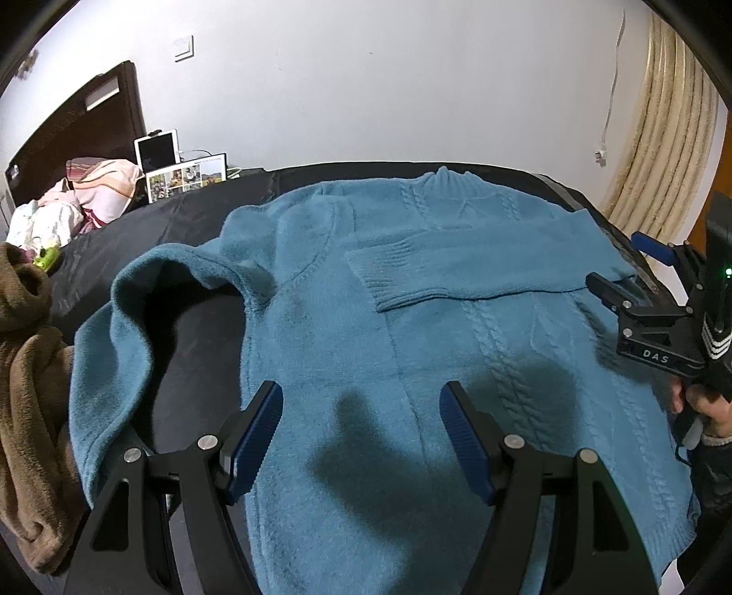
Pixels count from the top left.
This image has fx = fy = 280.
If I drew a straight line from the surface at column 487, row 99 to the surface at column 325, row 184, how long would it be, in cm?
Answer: Approx. 76.1 centimetres
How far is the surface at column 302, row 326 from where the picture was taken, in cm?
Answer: Approx. 20.2 centimetres
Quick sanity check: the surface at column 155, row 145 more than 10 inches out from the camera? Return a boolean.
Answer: True
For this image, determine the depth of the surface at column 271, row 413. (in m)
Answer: Approx. 0.099 metres
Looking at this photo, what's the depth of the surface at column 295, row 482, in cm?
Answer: Approx. 13.4 centimetres
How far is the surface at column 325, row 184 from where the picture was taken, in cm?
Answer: Approx. 32.7 centimetres
